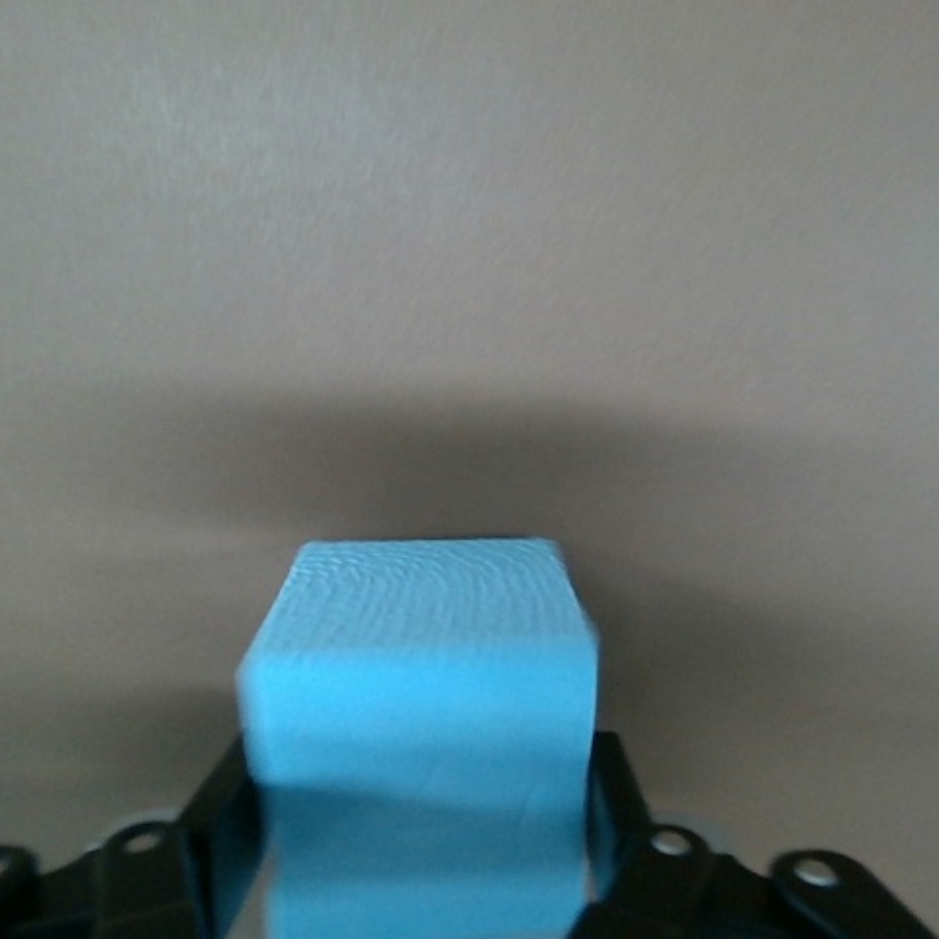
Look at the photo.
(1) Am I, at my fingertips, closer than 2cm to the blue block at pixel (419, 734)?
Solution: No
